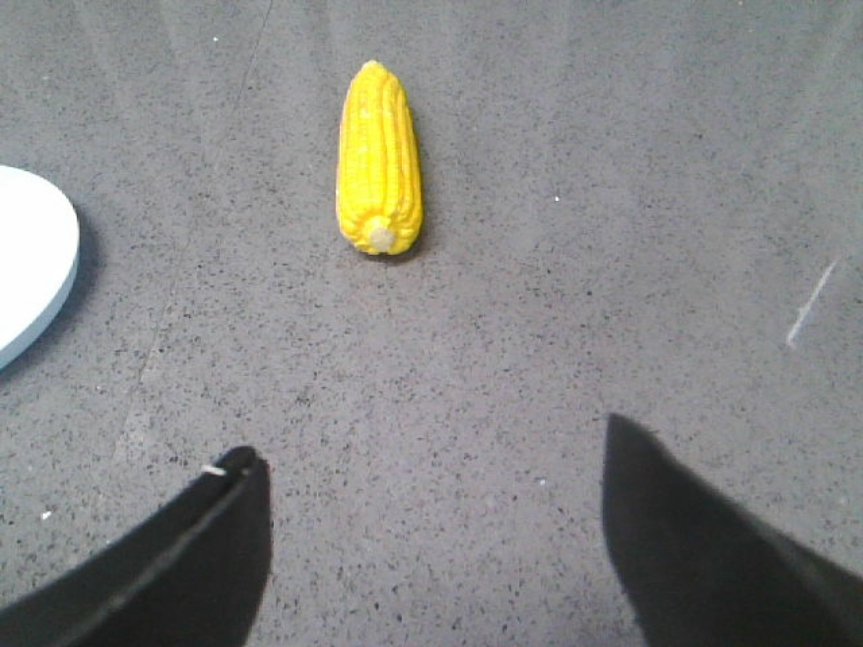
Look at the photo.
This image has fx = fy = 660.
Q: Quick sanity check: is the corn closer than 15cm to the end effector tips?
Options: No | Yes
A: No
